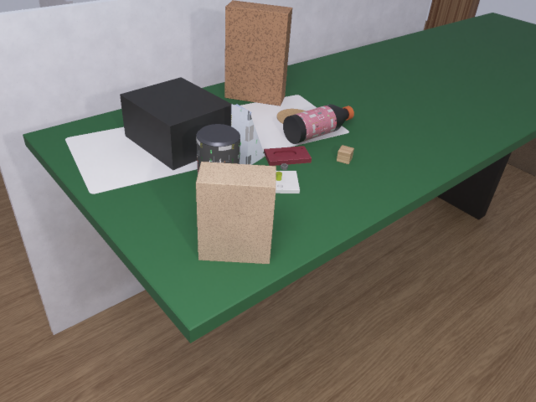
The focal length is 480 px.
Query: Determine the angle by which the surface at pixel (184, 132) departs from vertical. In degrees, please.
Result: approximately 0°
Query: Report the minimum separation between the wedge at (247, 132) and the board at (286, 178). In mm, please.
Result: approximately 47 millimeters
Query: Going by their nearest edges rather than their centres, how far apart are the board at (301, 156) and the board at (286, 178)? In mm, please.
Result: approximately 28 millimeters
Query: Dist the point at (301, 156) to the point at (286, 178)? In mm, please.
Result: approximately 86 millimeters
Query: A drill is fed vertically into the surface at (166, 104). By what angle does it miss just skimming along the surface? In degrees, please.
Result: approximately 90°
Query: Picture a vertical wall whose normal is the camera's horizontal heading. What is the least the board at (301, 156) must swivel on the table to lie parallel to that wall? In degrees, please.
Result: approximately 14°
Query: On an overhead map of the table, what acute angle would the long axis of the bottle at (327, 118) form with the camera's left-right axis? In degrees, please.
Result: approximately 36°
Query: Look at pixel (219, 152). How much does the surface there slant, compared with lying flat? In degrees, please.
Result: approximately 90°
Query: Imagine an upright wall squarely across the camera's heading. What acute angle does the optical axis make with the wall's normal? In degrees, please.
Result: approximately 36°
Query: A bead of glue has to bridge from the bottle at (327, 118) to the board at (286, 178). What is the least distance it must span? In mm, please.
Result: approximately 100 millimeters
